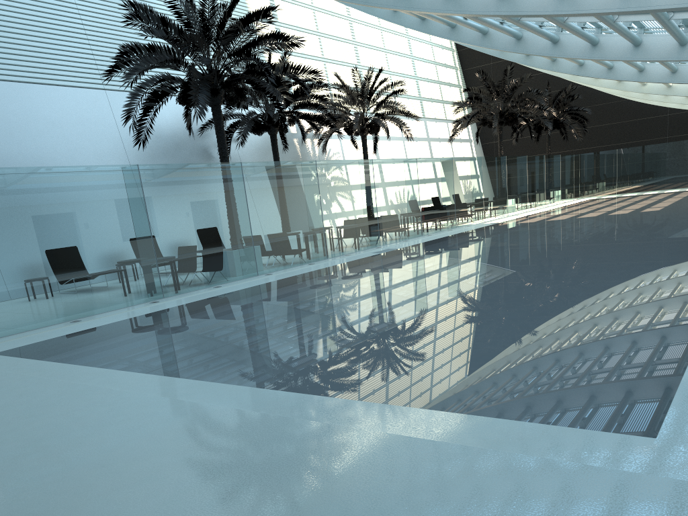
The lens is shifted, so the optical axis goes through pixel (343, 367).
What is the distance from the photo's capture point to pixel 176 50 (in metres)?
13.4

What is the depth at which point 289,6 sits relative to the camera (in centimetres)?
2626

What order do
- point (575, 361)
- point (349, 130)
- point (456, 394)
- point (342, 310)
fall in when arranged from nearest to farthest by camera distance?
point (456, 394)
point (575, 361)
point (342, 310)
point (349, 130)

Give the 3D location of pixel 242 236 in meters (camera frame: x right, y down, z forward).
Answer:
(-2.38, -3.07, 13.80)

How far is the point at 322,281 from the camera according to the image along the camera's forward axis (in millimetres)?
12246

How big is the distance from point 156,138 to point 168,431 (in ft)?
58.9

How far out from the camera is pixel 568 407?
4150 mm

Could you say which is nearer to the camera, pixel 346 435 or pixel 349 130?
pixel 346 435

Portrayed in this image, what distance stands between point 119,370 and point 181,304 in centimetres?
479

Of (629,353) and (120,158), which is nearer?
(629,353)

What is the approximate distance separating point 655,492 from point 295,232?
13402 millimetres

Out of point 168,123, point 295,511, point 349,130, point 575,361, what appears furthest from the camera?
point 349,130

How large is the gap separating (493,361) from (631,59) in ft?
40.2

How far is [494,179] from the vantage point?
25735 mm

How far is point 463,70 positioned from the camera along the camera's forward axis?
4017 cm

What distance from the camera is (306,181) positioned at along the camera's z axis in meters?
15.5

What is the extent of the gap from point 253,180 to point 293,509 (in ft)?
40.0

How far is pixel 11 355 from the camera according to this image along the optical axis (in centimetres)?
826

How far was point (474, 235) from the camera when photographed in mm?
19247

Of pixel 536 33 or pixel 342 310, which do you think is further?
pixel 536 33

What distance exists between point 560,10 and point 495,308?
16.7 ft

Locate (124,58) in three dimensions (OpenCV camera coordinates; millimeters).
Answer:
(-4778, -6713, 12758)

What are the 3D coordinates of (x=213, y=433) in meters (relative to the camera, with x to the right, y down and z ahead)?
(-0.96, 0.49, 4.31)
